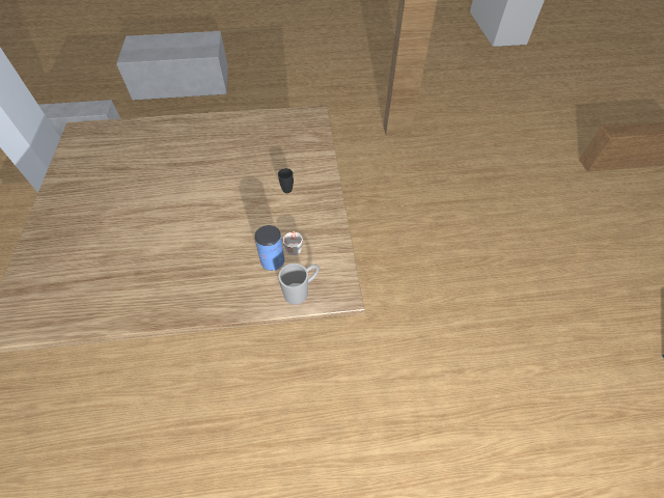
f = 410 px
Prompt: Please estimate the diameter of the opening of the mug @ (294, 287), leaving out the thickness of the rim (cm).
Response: 6.4

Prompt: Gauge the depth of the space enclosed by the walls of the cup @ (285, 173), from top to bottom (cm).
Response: 6.7

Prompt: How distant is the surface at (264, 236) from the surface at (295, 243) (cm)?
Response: 15.1

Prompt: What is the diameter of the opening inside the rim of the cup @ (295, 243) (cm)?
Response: 4.9

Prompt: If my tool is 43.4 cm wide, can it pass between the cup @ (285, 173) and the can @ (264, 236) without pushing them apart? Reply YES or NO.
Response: NO

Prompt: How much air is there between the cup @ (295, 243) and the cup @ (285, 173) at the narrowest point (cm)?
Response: 18.4

